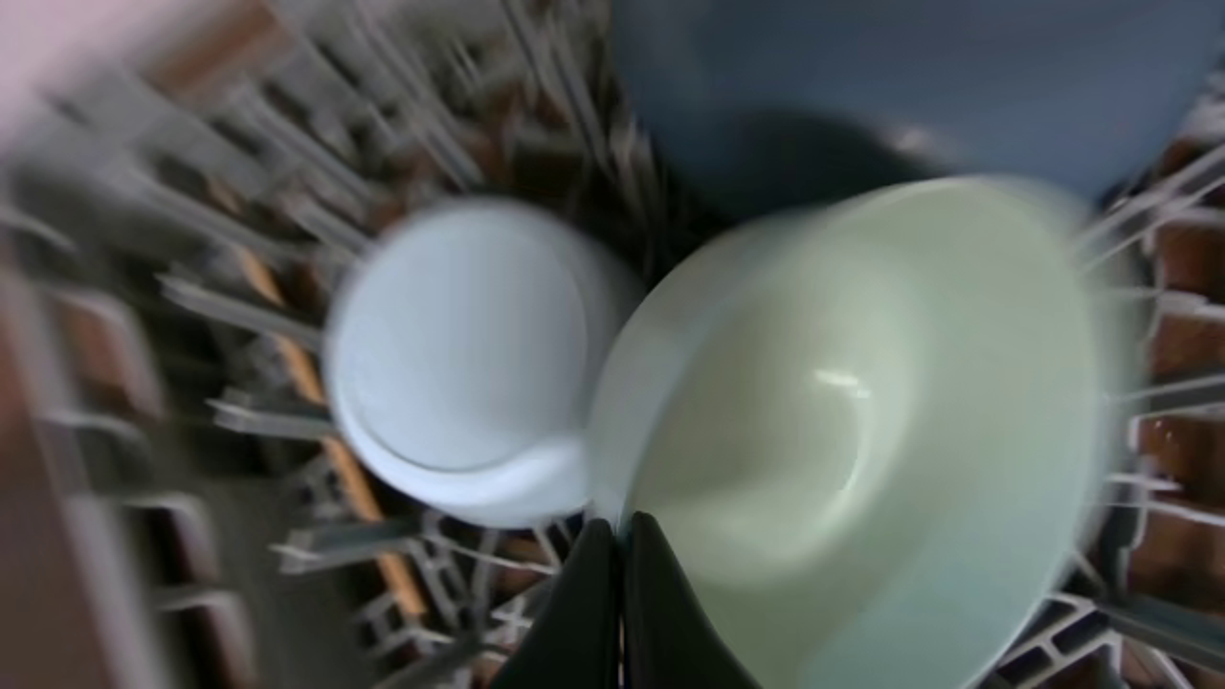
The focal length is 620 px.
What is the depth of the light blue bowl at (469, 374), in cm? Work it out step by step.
Real size ≈ 10.0 cm
Opposite edges: (431, 506), (513, 201)
Size in pixels = √((513 - 431)² + (506 - 201)²) = 316 px
Distance from the camera = focal length · real size / size in pixels = 620 · 10.0 / 316 = 19.6 cm
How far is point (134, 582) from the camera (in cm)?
19.7
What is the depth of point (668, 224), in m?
0.274
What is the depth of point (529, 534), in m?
0.261
